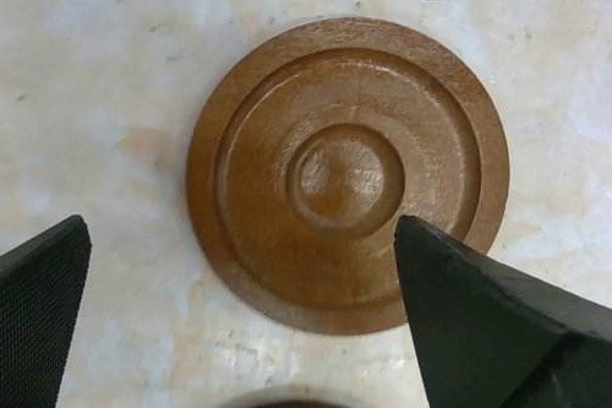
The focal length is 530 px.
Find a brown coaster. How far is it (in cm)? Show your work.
Pixel: (349, 137)
Opposite edges: (222, 278), (466, 67)
Span in pixels = √((466 - 222)² + (278 - 67)²) = 323 px
Actual span ≈ 10.8 cm
Distance = focal length · actual span / span in pixels = 530 · 10.8 / 323 = 17.7 cm
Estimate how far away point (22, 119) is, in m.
0.184
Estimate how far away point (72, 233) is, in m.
0.134
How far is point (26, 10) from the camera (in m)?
0.179
